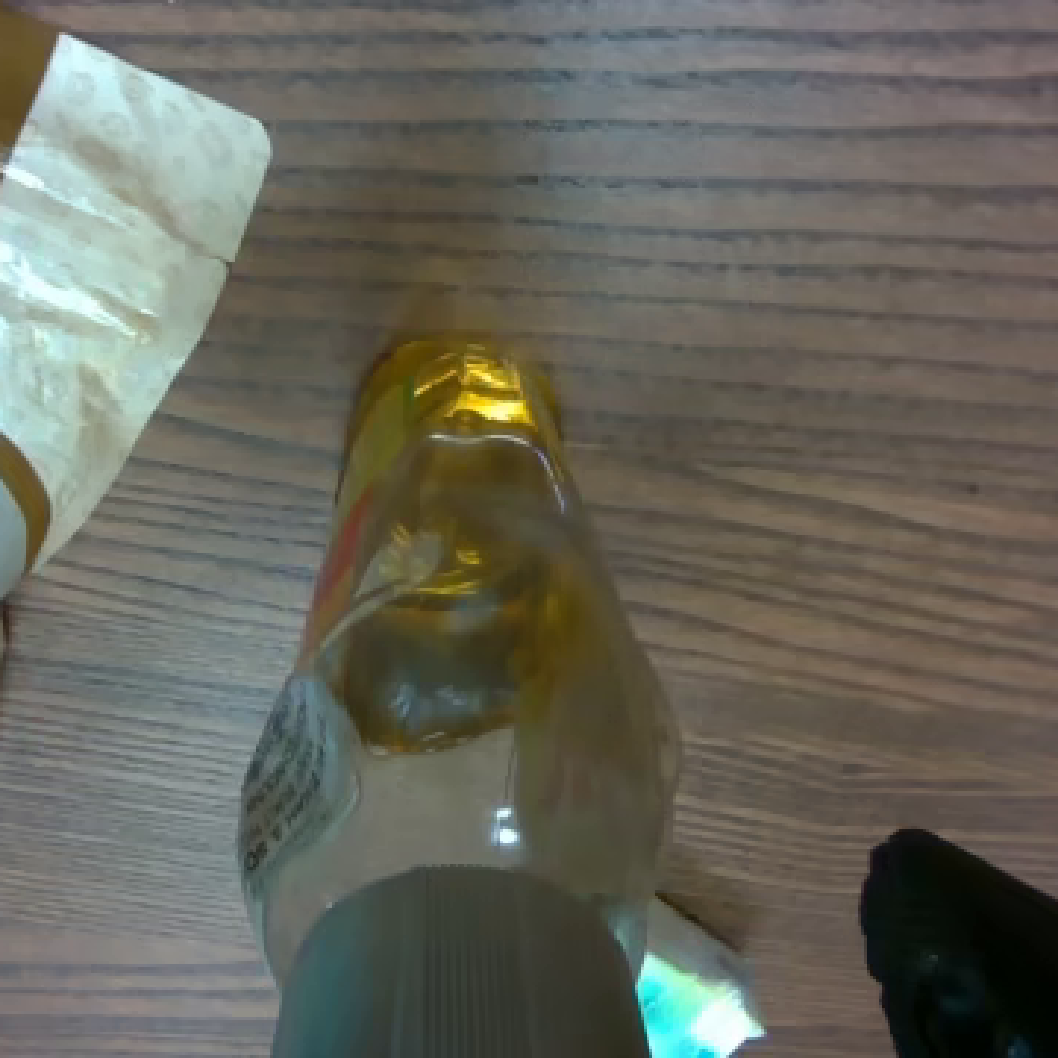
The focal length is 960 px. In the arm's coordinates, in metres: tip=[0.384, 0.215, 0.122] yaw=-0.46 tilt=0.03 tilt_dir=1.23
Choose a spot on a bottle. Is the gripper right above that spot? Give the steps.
Bottle: pixel (462, 765)
Where the gripper would land: (416, 456)
Error right in the image ≈ 0.005 m
Error up in the image ≈ 0.017 m, after correcting for the viewing angle (in raw pixels, the point is below the landing spot)
Image right, in the arm's axes = (cos(yaw), sin(yaw)) = (cos(-0.46), sin(-0.46)) = (0.896, -0.444)
Image up, in the arm's axes = (-sin(yaw), cos(yaw)) = (0.444, 0.896)
Move = error right × image right + error up × image up = 0.005 × (0.896, -0.444) + 0.017 × (0.444, 0.896) = (0.012, 0.013) m
Goal = tip + move = (0.384, 0.215) + (0.012, 0.013) = (0.396, 0.228) m
Length of the move = √(0.012² + 0.013²) = 0.018 m
Lined up (within 0.02 m)? 0.018 < 0.02, so yes
